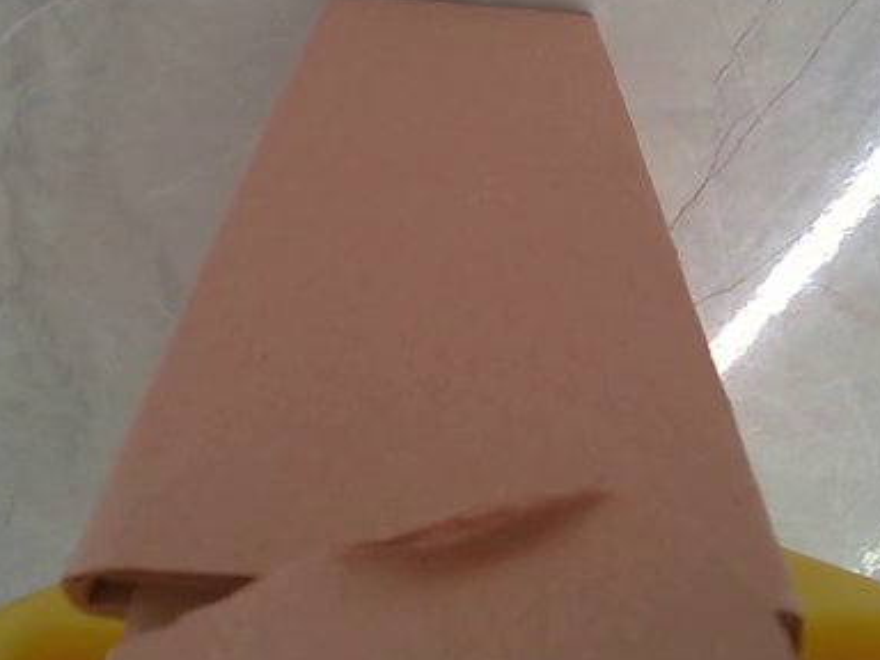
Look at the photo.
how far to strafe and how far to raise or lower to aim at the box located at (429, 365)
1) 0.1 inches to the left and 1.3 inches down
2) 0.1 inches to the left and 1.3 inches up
2)
